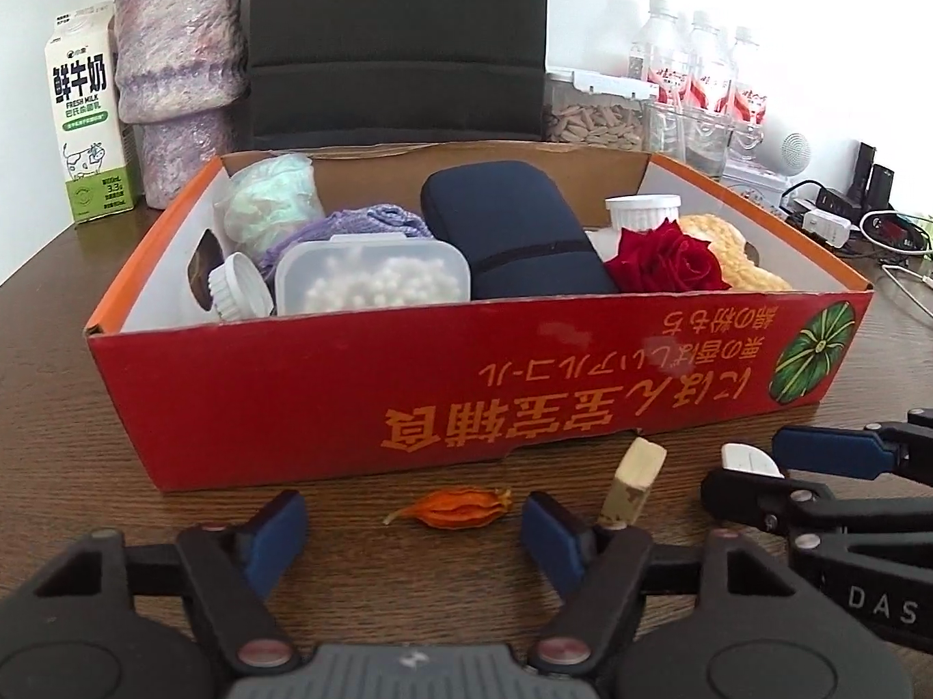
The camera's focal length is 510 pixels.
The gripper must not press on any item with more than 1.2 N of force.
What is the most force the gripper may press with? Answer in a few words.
1.2 N
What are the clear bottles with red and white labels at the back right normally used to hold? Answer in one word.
Drinks
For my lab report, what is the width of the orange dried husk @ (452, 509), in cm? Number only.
1.4
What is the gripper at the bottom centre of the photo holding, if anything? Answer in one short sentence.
It is not holding anything; its jaws are open.
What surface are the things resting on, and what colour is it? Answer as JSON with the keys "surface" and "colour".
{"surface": "table", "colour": "dark brown"}
